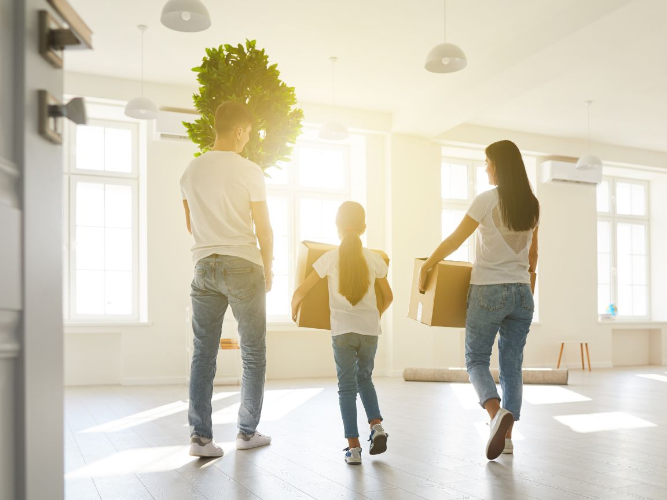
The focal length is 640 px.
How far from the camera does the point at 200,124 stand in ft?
9.86

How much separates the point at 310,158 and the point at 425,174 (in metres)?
1.49

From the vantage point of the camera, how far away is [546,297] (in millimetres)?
9337

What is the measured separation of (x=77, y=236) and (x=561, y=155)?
22.0ft

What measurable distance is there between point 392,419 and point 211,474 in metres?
1.87

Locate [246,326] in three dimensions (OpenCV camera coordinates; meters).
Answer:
(-0.39, 0.34, 2.81)

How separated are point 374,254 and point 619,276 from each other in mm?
8791

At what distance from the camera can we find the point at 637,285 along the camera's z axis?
10669 mm

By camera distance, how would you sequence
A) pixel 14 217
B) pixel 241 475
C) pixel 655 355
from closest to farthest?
pixel 14 217
pixel 241 475
pixel 655 355

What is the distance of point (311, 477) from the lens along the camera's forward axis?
2485 mm

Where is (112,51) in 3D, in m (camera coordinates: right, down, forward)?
(-2.12, -1.90, 6.03)

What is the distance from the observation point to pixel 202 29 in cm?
414

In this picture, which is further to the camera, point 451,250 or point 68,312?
point 68,312

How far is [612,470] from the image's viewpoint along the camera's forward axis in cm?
273

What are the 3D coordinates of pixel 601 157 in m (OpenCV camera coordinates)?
(3.96, -1.38, 9.74)

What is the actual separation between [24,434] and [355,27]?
5263 millimetres

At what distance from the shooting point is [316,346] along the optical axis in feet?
25.4

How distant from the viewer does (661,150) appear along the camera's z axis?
10.2 m

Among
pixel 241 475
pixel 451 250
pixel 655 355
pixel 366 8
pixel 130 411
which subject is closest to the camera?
pixel 241 475

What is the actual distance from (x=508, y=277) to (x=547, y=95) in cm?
542

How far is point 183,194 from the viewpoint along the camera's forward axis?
2.91m

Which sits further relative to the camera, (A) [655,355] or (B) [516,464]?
(A) [655,355]
